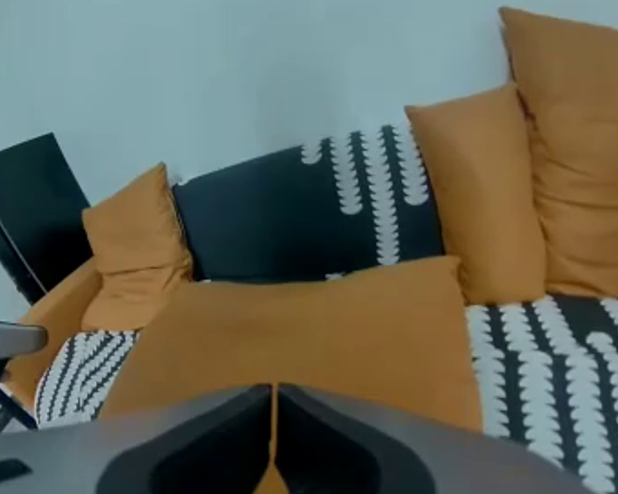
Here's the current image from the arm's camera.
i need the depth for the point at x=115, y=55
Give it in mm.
The point at x=115, y=55 sits about 565 millimeters away.
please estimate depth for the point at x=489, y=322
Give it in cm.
The point at x=489, y=322 sits about 38.1 centimeters away.
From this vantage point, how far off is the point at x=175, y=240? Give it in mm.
Looks like 672 millimeters.
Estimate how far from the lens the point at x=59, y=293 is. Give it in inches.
Roughly 24.5 inches from the viewpoint.
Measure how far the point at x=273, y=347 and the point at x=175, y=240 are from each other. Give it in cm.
It comes to 48.5 centimeters.
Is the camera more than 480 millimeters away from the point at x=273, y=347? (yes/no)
no
